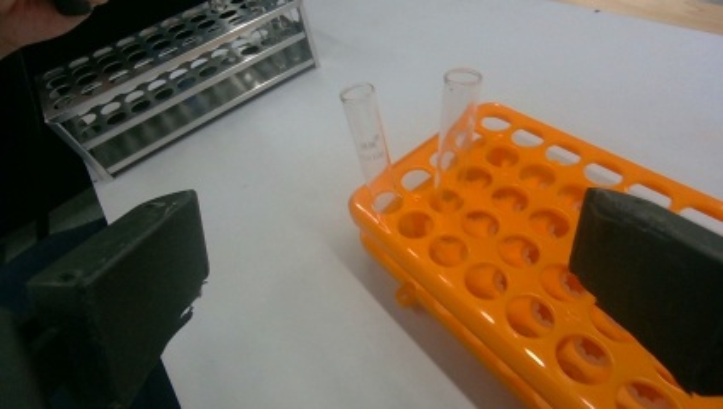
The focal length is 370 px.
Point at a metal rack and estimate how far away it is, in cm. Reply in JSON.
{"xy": [128, 79], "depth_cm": 31.1}
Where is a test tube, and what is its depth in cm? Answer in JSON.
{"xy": [357, 96], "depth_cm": 16.2}
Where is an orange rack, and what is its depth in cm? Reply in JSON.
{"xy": [471, 242], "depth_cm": 17.6}
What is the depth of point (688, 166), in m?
0.240
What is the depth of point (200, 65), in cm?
36.4
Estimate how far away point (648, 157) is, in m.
0.250
